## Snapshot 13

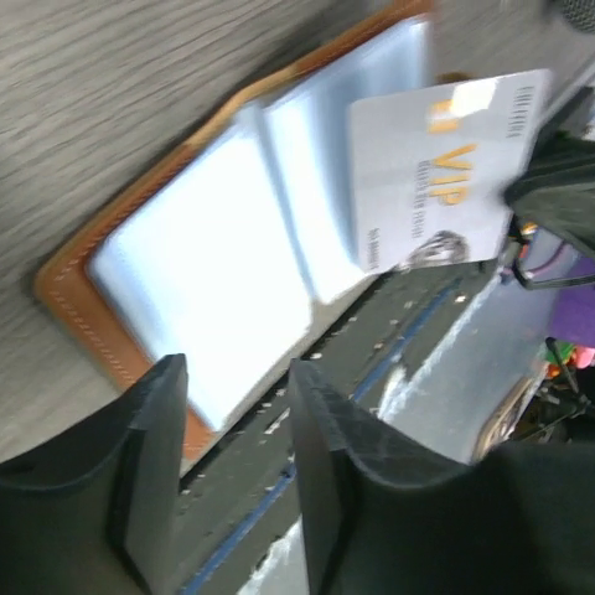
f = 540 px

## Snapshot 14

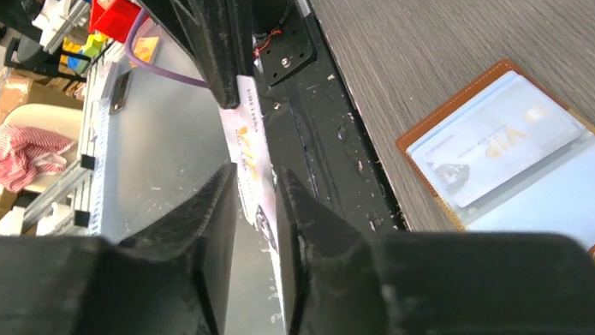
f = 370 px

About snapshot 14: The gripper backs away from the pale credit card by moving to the left.
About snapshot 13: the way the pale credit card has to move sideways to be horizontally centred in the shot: left.
